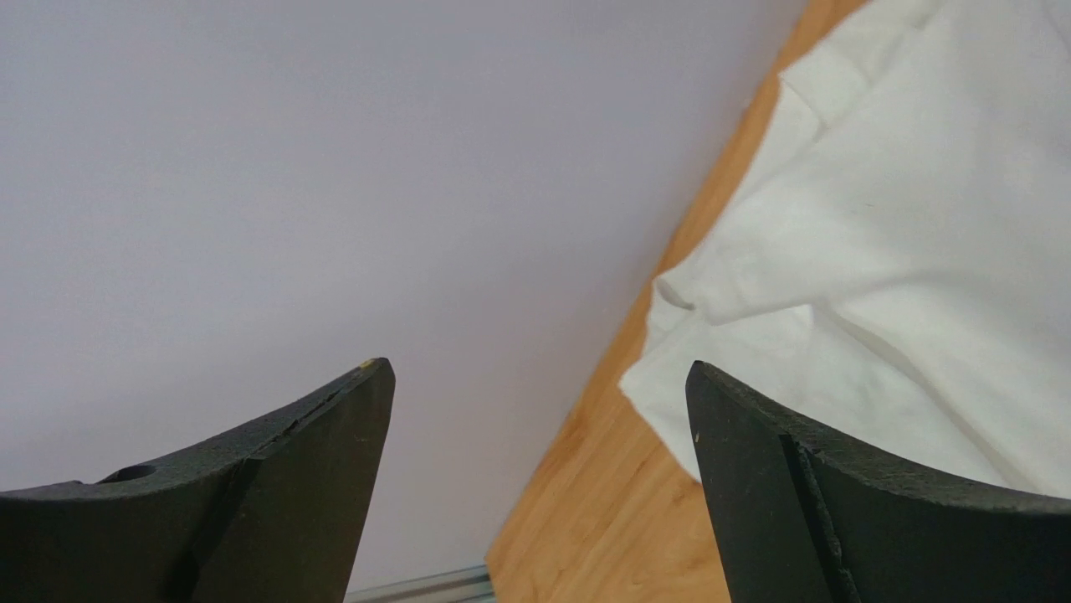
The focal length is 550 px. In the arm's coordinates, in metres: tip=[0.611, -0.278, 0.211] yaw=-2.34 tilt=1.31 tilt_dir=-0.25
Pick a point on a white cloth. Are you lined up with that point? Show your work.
White cloth: pixel (868, 291)
Going straight down, the gripper lands at: (927, 378)
Offset right in the image ≈ -0.023 m
Offset up in the image ≈ 0.042 m
Image right, in the arm's axes = (cos(yaw), sin(yaw)) = (cos(-2.34), sin(-2.34)) = (-0.696, -0.718)
Image up, in the arm's axes = (-sin(yaw), cos(yaw)) = (0.718, -0.696)
Move = offset right · image right + offset up · image up = -0.023 · (-0.696, -0.718) + 0.042 · (0.718, -0.696) = (0.046, -0.013) m
Target = tip + move = (0.611, -0.278) + (0.046, -0.013) = (0.657, -0.291) m
Distance to move = √(0.046² + (-0.013)²) = 0.048 m
Lined up (within 0.02 m)? 0.048 ≥ 0.02, so no
